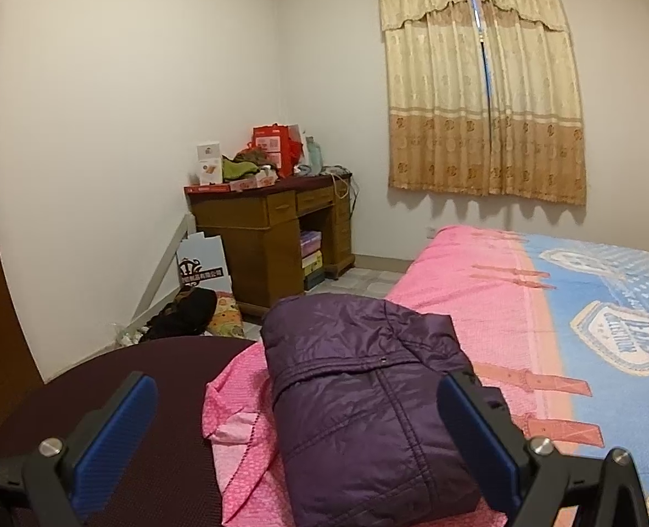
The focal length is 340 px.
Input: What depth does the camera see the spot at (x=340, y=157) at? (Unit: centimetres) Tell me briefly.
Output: Looking through the camera, the spot at (x=340, y=157) is about 256.8 centimetres away.
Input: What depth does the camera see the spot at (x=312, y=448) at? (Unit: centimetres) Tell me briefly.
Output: Looking through the camera, the spot at (x=312, y=448) is about 26.3 centimetres away.
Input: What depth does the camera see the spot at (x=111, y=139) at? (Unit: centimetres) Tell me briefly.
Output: Looking through the camera, the spot at (x=111, y=139) is about 134.4 centimetres away.
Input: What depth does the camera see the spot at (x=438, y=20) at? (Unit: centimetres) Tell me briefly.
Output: Looking through the camera, the spot at (x=438, y=20) is about 182.5 centimetres away.
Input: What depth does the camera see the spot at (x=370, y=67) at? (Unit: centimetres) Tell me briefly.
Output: Looking through the camera, the spot at (x=370, y=67) is about 221.5 centimetres away.
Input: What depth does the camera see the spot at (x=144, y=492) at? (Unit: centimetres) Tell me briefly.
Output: Looking through the camera, the spot at (x=144, y=492) is about 27.7 centimetres away.
